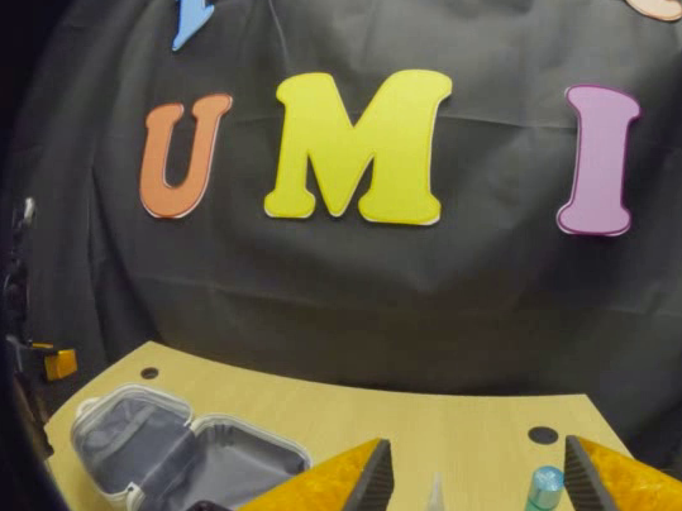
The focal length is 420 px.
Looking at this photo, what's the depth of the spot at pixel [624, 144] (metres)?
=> 0.589 m
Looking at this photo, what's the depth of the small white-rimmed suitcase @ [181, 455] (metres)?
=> 0.483 m
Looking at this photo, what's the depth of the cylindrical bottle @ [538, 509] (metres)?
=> 0.289 m
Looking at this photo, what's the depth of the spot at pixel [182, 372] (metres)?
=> 0.848 m
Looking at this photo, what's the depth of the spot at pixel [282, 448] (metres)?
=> 0.514 m
